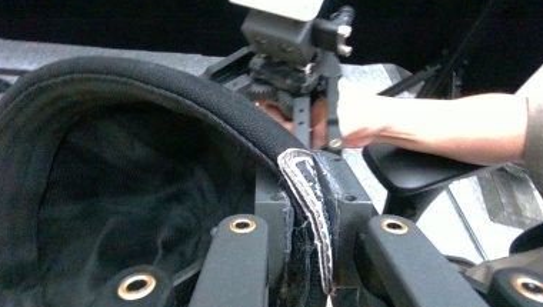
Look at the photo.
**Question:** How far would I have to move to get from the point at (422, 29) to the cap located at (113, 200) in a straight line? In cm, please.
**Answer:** 145.7 cm

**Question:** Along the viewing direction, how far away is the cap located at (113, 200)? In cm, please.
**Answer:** 18.7 cm

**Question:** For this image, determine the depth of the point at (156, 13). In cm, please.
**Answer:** 115.3 cm

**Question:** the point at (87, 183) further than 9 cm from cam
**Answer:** yes

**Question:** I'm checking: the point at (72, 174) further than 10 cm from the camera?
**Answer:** yes

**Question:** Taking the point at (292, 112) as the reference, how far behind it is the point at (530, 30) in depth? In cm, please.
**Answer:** 94.7 cm

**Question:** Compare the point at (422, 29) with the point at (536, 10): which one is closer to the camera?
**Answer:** the point at (536, 10)

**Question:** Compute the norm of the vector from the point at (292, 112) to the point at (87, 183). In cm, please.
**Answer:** 13.5 cm

